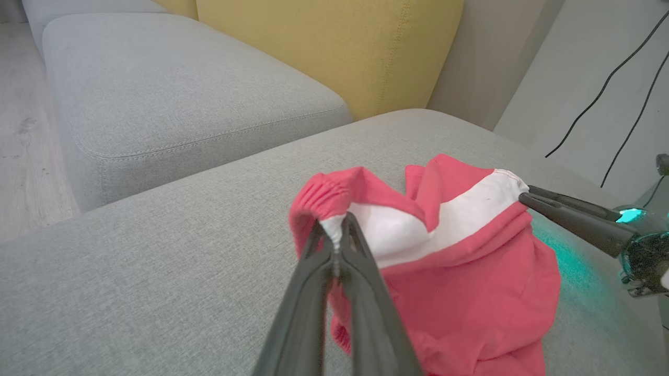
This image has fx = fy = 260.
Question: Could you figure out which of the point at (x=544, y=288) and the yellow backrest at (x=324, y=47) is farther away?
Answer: yellow backrest at (x=324, y=47)

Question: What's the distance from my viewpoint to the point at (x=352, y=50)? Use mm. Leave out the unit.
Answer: 653

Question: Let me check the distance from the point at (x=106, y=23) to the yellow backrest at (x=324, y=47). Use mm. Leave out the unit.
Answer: 716

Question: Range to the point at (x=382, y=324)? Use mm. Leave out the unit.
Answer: 62

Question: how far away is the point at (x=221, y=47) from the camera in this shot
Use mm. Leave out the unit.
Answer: 724

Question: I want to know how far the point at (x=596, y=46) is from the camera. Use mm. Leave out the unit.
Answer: 719

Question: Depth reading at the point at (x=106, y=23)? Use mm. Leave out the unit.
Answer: 768

